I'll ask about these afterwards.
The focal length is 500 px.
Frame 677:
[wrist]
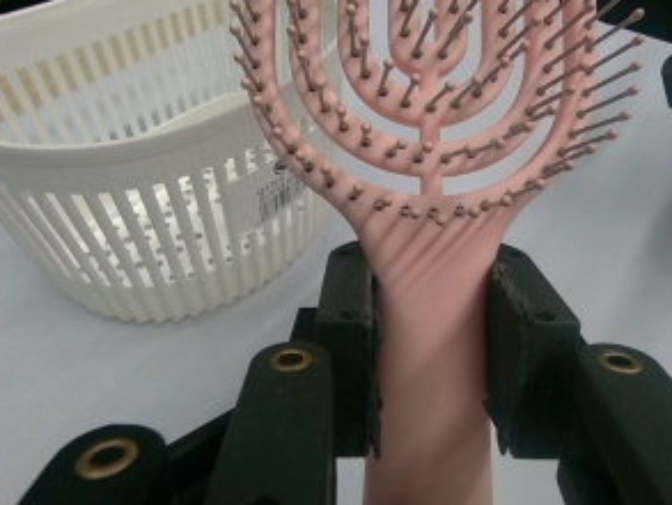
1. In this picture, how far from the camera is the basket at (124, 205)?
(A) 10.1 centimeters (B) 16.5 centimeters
(B) 16.5 centimeters
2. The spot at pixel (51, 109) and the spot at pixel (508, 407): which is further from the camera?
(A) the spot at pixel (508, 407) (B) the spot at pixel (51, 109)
(B) the spot at pixel (51, 109)
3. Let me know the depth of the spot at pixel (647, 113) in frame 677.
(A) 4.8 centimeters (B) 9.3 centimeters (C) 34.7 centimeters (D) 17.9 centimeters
(C) 34.7 centimeters
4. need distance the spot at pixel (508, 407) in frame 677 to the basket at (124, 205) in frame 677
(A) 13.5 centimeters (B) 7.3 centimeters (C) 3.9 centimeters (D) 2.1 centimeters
(A) 13.5 centimeters
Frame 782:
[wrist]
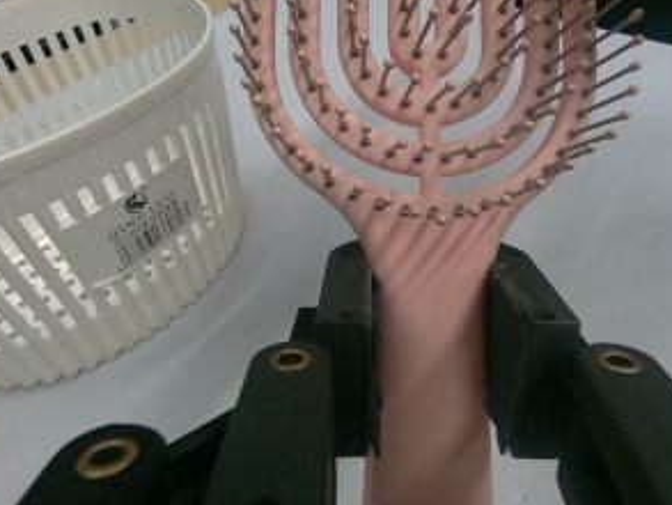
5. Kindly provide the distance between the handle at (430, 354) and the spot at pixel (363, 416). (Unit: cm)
1.4 centimeters
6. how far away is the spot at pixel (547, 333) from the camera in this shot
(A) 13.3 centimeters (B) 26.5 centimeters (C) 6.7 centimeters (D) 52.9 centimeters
(C) 6.7 centimeters
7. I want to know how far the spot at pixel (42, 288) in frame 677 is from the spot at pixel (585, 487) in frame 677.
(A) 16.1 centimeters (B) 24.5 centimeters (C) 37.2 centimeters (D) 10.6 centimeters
(B) 24.5 centimeters
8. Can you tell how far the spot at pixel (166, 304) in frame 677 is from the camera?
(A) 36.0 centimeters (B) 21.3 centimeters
(B) 21.3 centimeters
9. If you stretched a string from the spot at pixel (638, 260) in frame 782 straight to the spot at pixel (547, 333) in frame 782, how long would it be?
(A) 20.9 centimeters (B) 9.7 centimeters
(A) 20.9 centimeters
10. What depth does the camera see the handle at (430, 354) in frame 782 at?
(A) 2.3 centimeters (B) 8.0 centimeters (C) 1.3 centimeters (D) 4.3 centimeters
(B) 8.0 centimeters
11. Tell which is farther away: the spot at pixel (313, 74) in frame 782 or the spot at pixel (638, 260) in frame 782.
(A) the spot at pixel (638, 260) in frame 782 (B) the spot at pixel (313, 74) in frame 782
(A) the spot at pixel (638, 260) in frame 782
